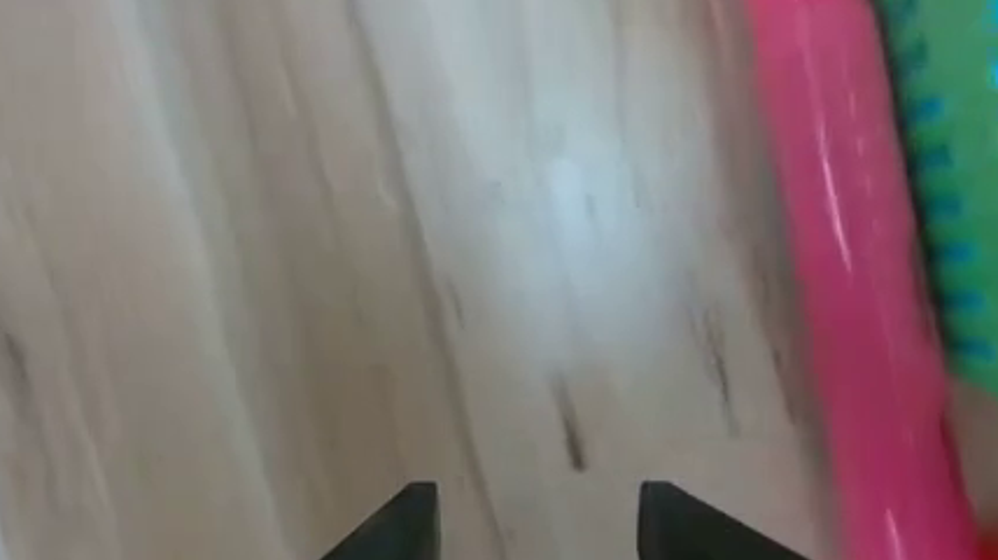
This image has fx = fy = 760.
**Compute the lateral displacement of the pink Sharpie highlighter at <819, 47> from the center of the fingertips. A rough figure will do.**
4 centimeters right

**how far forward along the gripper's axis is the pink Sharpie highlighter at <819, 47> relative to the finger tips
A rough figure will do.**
About 2 centimeters

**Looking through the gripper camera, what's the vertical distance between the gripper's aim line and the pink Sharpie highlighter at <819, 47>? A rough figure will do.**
6 centimeters up

